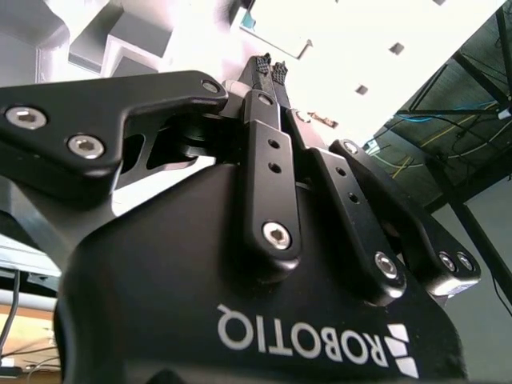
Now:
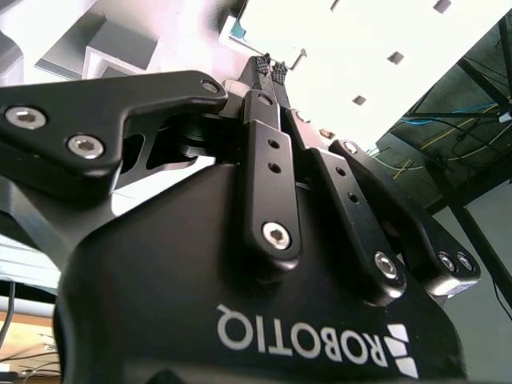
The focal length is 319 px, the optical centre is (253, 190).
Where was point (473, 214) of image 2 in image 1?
[473, 211]
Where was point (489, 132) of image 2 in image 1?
[489, 129]
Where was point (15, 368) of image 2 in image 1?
[19, 363]
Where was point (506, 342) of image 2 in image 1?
[506, 337]
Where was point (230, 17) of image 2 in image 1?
[241, 8]
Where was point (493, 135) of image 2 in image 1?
[493, 132]
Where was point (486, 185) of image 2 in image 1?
[485, 182]
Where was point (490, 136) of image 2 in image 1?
[490, 133]
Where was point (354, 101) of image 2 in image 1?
[356, 91]
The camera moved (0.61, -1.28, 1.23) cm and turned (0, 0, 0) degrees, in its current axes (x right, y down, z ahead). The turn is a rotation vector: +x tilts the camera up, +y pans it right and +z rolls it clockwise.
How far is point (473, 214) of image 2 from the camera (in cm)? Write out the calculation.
In image 1: (473, 211)
Lens distortion: small
Without the rotation = (473, 211) rotated by (0, 0, 0) degrees = (473, 211)
Parallax in y = 211 - 214 = -3 px, too small to triangulate
Estimated depth ≈ 120.3 cm
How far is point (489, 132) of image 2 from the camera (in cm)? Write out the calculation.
In image 1: (489, 129)
Lens distortion: small
Without the rotation = (489, 129) rotated by (0, 0, 0) degrees = (489, 129)
Parallax in y = 129 - 132 = -3 px, too small to triangulate
Estimated depth ≈ 130.9 cm
